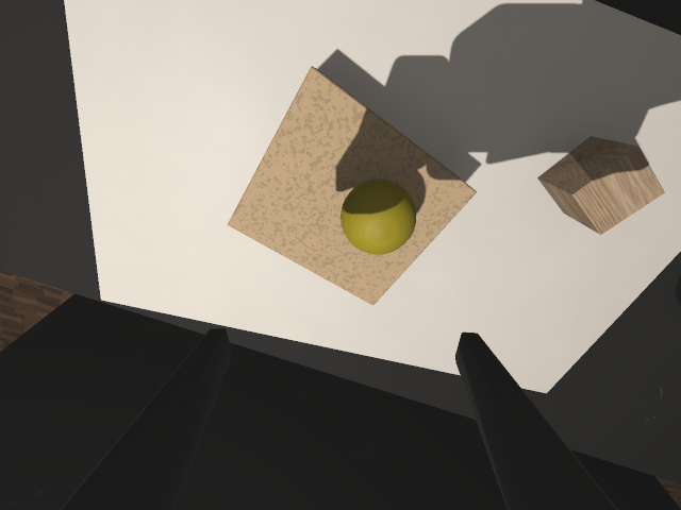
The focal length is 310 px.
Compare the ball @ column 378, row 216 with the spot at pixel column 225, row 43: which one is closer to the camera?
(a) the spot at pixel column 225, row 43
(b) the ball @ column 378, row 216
b

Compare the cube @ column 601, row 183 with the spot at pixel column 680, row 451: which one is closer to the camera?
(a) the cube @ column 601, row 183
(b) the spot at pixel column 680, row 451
a

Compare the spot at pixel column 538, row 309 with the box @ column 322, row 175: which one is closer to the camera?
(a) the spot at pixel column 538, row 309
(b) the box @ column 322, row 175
b

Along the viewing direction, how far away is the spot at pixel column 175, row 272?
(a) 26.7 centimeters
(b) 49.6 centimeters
a

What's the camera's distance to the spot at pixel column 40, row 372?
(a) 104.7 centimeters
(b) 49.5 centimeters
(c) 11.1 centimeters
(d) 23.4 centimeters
b

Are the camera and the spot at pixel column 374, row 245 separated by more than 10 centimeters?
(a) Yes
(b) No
a

